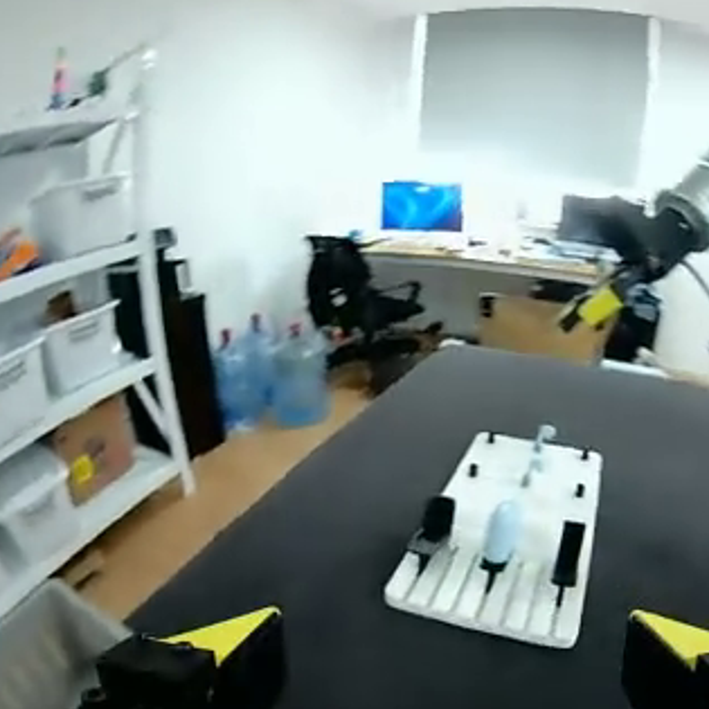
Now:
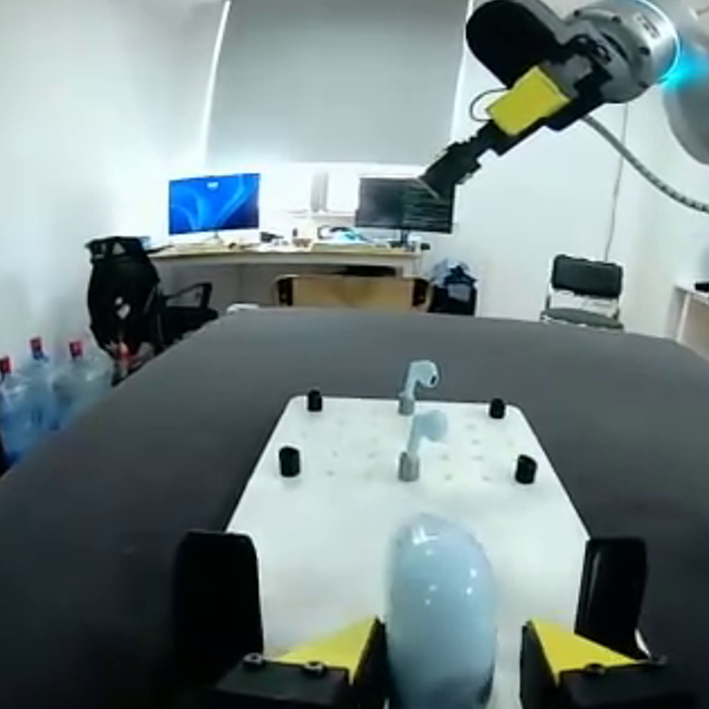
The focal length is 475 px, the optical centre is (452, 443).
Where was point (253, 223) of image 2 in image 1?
[458, 229]
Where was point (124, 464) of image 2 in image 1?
[387, 457]
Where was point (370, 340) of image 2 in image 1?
[536, 388]
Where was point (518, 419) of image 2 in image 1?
[596, 462]
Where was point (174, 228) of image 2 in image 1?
[386, 224]
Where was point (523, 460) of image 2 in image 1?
[579, 485]
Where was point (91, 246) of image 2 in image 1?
[309, 240]
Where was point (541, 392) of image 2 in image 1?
[632, 444]
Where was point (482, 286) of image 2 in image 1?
[666, 308]
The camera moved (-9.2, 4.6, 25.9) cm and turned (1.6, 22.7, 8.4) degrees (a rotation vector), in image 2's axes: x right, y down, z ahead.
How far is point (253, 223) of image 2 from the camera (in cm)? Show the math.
Same point in image 1: (458, 229)
Lens distortion: too large to triangulate
Depth by eye ≈ 218.2 cm
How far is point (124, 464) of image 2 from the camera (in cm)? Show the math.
Same point in image 1: (387, 457)
Lens distortion: too large to triangulate
Depth by eye ≈ 23.1 cm
